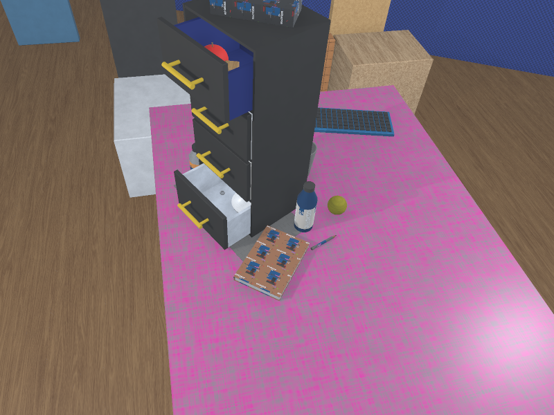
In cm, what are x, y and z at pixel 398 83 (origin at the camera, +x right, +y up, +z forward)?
(74.2, 75.9, 272.3)

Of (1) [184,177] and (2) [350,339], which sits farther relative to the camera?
(1) [184,177]

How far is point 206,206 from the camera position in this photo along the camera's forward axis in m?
1.144

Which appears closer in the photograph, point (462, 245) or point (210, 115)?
point (210, 115)

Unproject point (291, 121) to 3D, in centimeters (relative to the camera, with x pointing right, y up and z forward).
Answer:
(3.3, 20.0, 103.4)

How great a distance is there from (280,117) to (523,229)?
83.24 inches

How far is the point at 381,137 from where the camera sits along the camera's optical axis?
156.7 cm

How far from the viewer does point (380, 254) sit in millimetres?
1229

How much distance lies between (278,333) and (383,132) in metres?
0.841

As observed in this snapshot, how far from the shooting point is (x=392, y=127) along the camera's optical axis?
62.37 inches

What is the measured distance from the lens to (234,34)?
85.7 centimetres

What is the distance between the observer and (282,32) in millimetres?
873

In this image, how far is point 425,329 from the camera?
3.566 ft

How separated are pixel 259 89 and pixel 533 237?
223.4cm

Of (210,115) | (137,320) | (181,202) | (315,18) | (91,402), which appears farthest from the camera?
(137,320)

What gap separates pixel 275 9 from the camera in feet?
2.843

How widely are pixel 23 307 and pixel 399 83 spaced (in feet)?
7.792
